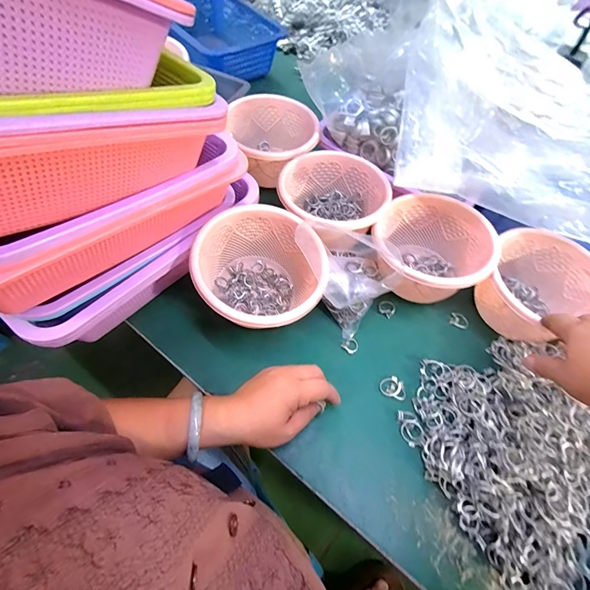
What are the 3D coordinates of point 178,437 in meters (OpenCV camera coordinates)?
(-0.110, 0.134, 0.310)

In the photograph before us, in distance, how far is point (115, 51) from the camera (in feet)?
0.700

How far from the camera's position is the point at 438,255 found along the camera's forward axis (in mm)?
484

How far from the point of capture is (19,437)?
19.9 centimetres

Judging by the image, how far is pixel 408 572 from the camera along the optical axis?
30.7 cm

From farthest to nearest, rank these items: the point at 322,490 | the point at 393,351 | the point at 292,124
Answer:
the point at 292,124
the point at 393,351
the point at 322,490

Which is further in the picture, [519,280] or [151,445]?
[519,280]

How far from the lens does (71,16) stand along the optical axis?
18.2 cm

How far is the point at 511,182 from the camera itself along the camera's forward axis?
0.378m

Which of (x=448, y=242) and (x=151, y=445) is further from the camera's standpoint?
(x=448, y=242)

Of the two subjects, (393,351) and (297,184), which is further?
(297,184)

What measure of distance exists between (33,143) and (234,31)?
33.21 inches

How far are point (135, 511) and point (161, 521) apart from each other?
0.016m

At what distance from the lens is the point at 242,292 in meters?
0.426

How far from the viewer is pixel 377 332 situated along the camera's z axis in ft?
1.410

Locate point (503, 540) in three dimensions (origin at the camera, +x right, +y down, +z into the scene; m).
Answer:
(0.199, 0.234, 0.314)

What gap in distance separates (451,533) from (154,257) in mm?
413

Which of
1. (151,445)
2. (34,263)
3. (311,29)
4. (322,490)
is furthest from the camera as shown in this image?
(311,29)

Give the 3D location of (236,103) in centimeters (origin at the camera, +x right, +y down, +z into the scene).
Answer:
(-9.2, -30.3, 52.1)

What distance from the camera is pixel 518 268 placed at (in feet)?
1.531

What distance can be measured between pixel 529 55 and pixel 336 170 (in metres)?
0.301

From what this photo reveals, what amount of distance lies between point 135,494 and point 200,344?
20.7 centimetres

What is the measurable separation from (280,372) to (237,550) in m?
0.155
